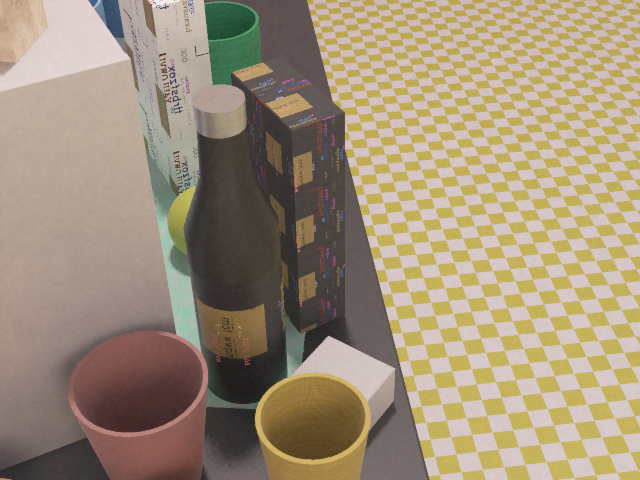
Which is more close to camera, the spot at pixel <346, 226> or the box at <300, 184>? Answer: The box at <300, 184>.
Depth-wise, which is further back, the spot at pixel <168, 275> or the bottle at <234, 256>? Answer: The spot at pixel <168, 275>.
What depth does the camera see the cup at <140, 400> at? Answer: 0.619 m.
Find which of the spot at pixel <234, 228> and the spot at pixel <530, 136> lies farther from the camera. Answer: The spot at pixel <530, 136>.
